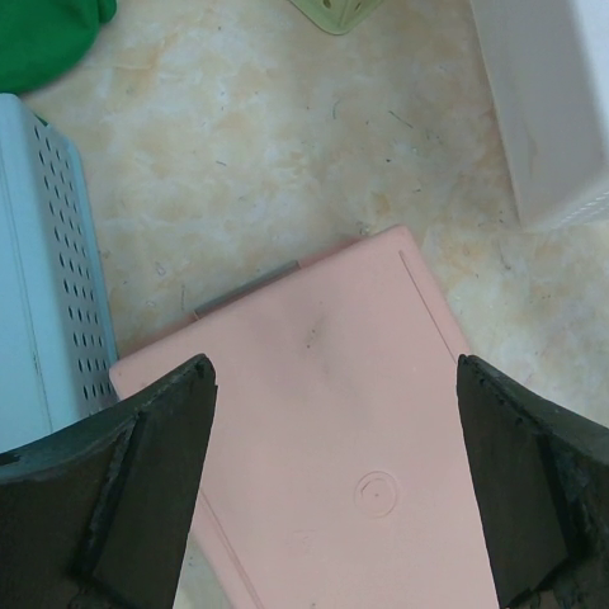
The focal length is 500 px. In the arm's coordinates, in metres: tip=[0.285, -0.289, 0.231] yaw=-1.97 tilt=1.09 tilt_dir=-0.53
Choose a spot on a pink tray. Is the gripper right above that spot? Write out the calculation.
Pink tray: pixel (336, 504)
Spot straight below the gripper: (286, 386)
Gap right in the picture ≈ 0.029 m
Gap up in the picture ≈ -0.064 m
Picture right, in the arm's axes = (cos(yaw), sin(yaw)) = (cos(-1.97), sin(-1.97)) = (-0.389, -0.921)
Picture up, in the arm's axes = (-sin(yaw), cos(yaw)) = (0.921, -0.389)
Move = gap right × picture right + gap up × picture up = 0.029 × (-0.389, -0.921) + (-0.064) × (0.921, -0.389) = (-0.070, -0.002) m
Target = tip + move = (0.285, -0.289) + (-0.070, -0.002) = (0.215, -0.291) m
Length of the move = √((-0.070)² + (-0.002)²) = 0.070 m
Lined up (within 0.02 m)? 0.070 ≥ 0.02, so no
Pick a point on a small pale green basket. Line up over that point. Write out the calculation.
Small pale green basket: pixel (343, 22)
Spot straight below the gripper: (286, 386)
Gap right in the picture ≈ 0.049 m
Gap up in the picture ≈ 0.298 m
Picture right, in the arm's axes = (cos(yaw), sin(yaw)) = (cos(-1.97), sin(-1.97)) = (-0.389, -0.921)
Picture up, in the arm's axes = (-sin(yaw), cos(yaw)) = (0.921, -0.389)
Move = gap right × picture right + gap up × picture up = 0.049 × (-0.389, -0.921) + 0.298 × (0.921, -0.389) = (0.255, -0.161) m
Target = tip + move = (0.285, -0.289) + (0.255, -0.161) = (0.540, -0.450) m
Length of the move = √(0.255² + (-0.161)²) = 0.302 m
Lined up before moving (within 0.02 m)? 0.302 ≥ 0.02, so no
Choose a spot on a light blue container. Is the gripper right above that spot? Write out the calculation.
Light blue container: pixel (18, 348)
Spot straight below the gripper: (286, 386)
Gap right in the picture ≈ -0.134 m
Gap up in the picture ≈ 0.017 m
Picture right, in the arm's axes = (cos(yaw), sin(yaw)) = (cos(-1.97), sin(-1.97)) = (-0.389, -0.921)
Picture up, in the arm's axes = (-sin(yaw), cos(yaw)) = (0.921, -0.389)
Move = gap right × picture right + gap up × picture up = -0.134 × (-0.389, -0.921) + 0.017 × (0.921, -0.389) = (0.068, 0.117) m
Target = tip + move = (0.285, -0.289) + (0.068, 0.117) = (0.353, -0.172) m
Length of the move = √(0.068² + 0.117²) = 0.135 m
Lined up (within 0.02 m)? 0.135 ≥ 0.02, so no
